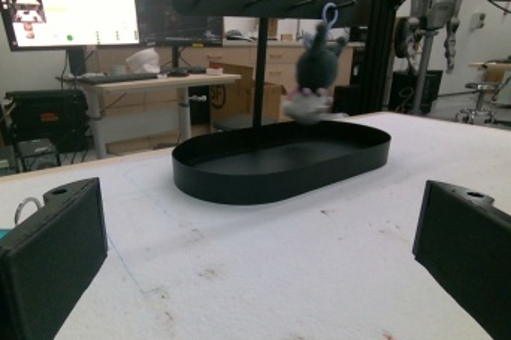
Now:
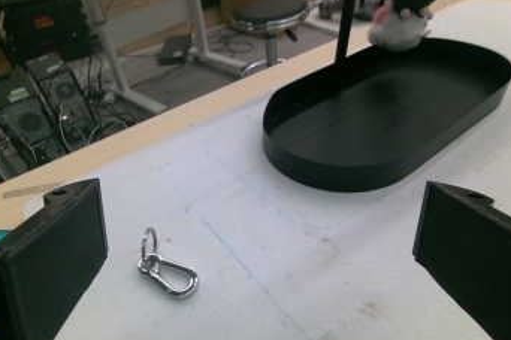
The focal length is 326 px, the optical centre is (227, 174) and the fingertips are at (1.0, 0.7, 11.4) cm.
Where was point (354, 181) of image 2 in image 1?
[235, 191]
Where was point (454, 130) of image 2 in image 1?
[332, 169]
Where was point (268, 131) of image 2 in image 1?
[179, 160]
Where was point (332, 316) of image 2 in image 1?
[171, 276]
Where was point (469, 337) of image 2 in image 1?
[290, 296]
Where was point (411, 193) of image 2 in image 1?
[286, 208]
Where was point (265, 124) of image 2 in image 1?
[176, 155]
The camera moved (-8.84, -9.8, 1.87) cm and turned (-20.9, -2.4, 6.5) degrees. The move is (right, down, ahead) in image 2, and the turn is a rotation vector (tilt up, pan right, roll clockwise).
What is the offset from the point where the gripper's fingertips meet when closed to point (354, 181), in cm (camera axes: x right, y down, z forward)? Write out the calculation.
Match in image 1: (235, 191)
Lens distortion: small
With the camera's turn undone = (235, 191) rotated by (20.9, 2.4, -6.5) degrees = (244, 67)
Shift in y = 67 − 181 = -114 px
Pixels from centre = 67 − 174 = -107 px
Depth = (focal length × move down − pixels from centre × move ahead) ÷ shift = (326 × (-9.8) − (-107) × 1.87) ÷ (-114) = (-3194.8 − (-200.09)) ÷ (-114) = -2994.71 ÷ (-114) = 26.3 cm
Right of the camera = (x − centre x) × depth ÷ focal length = (354 − 227) × 26.3 ÷ 326 = 10.2 cm
Down from the camera = (y − centre y) × depth ÷ focal length = (181 − 174) × 26.3 ÷ 326 = 0.6 cm
From the fingertips = (right, down, depth) − fingertips = (10.2, 0.6, 26.3) − (1.0, 0.7, 11.4) = (9.2, -0.1, 14.9) cm
Between the fingers? no
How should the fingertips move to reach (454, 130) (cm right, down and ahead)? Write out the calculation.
Match in image 1: (332, 169)
Lens distortion: small
With the camera's turn undone = (332, 169) rotated by (20.9, 2.4, -6.5) degrees = (348, 28)
Shift in x = 348 − 454 = -106 px
Pixels from centre = 348 − 227 = 121 px
Depth = (focal length × move right − pixels from centre × move ahead) ÷ shift = (326 × (-8.84) − 121 × 1.87) ÷ (-106) = (-2881.84 − 226.27) ÷ (-106) = -3108.11 ÷ (-106) = 29.3 cm
Right of the camera ≈ 20.7 cm
Down from the camera ≈ -4.0 cm
From the fingertips = (right, down, depth) − fingertips = (20.7, -4.0, 29.3) − (1.0, 0.7, 11.4) = (19.7, -4.7, 17.9) cm
Between the fingers? no
